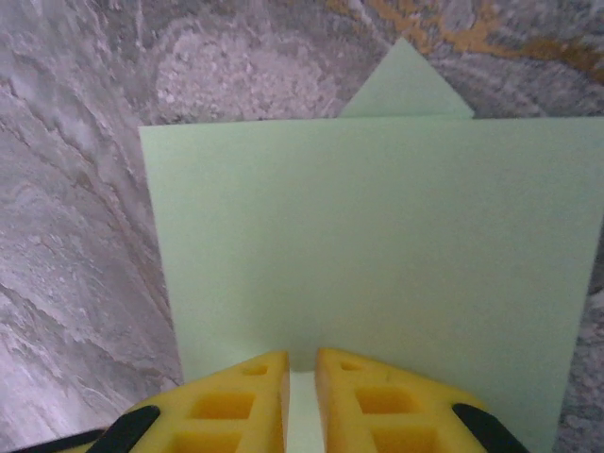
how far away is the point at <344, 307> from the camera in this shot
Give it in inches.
Approximately 3.2 in.
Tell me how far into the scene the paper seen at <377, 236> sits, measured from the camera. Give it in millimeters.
Around 73 mm.
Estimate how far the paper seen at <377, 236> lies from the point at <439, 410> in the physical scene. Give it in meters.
Roughly 0.032 m in a straight line.
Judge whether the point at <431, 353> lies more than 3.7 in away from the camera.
no
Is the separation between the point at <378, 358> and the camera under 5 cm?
no
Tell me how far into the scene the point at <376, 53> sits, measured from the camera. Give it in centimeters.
6.3 cm from the camera.
